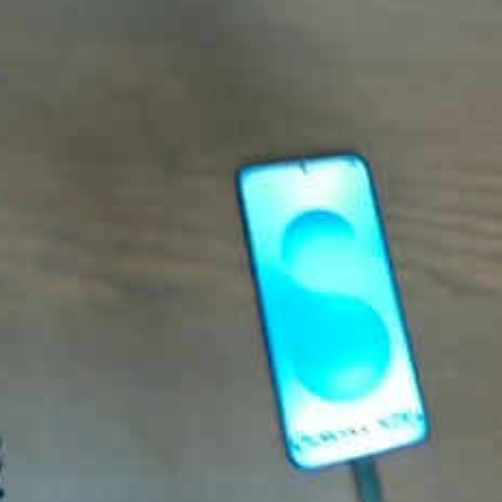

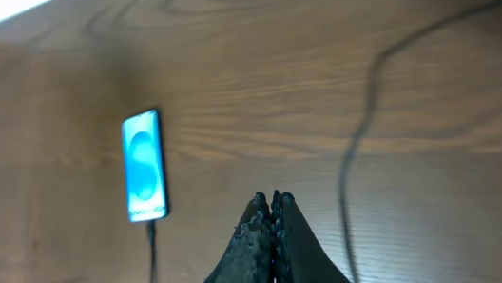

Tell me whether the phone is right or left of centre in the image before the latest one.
Right
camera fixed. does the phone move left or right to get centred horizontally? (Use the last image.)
Right
